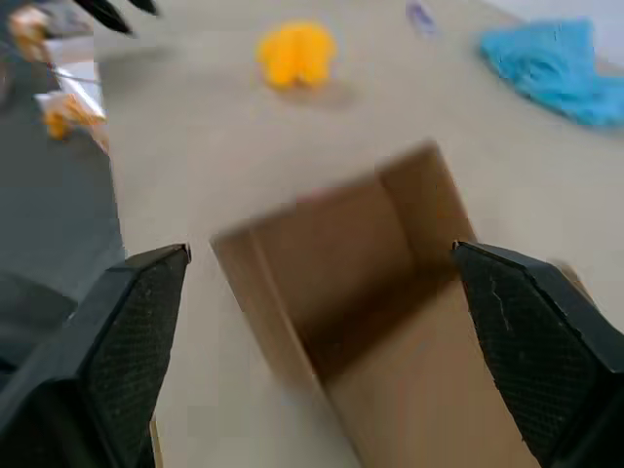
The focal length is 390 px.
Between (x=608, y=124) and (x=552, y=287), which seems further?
(x=608, y=124)

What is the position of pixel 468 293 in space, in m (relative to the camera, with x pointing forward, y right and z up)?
(0.095, 0.040, -0.015)

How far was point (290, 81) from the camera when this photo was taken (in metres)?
0.473

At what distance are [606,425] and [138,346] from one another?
0.076 m

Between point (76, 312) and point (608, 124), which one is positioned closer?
point (76, 312)

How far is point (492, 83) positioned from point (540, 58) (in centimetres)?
7.1

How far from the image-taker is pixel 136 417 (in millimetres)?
67

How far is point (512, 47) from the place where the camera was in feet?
1.797

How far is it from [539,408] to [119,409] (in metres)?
0.072

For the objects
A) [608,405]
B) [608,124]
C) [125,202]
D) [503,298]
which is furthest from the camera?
[608,124]

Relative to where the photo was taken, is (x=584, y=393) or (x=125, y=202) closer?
(x=584, y=393)

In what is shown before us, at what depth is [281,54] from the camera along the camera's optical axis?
1.419ft

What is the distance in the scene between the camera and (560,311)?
6.3cm

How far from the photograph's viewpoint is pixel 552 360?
0.064 m

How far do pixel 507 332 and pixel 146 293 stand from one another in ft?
0.236

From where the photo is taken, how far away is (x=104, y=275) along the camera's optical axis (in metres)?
0.072

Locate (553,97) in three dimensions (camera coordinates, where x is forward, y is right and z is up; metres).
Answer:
(0.514, 0.335, 0.183)

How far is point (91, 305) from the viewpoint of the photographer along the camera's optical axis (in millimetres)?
63

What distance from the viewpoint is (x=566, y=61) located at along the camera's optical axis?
513mm

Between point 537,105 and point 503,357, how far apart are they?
1.925 ft

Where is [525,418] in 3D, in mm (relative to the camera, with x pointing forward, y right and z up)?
(70, 41, -35)

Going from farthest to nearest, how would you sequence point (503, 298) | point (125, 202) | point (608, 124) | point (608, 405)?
1. point (608, 124)
2. point (125, 202)
3. point (503, 298)
4. point (608, 405)
